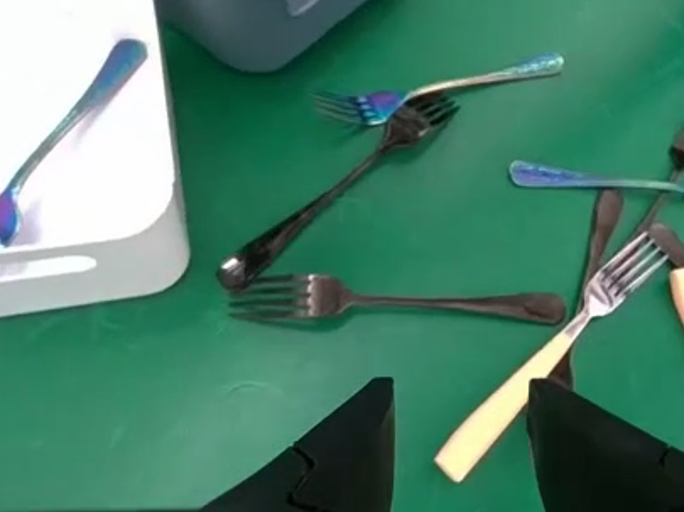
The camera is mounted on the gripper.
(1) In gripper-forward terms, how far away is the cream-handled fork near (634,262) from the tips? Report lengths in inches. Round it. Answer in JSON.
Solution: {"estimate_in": 10}
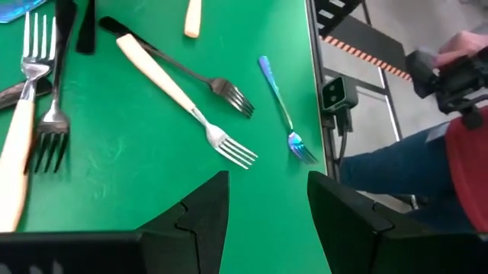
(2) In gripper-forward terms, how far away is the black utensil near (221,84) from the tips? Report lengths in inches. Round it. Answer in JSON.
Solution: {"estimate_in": 8}
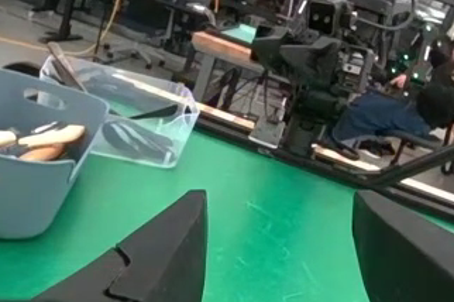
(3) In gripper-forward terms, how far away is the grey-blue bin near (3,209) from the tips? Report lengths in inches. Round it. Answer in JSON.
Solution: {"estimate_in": 8}
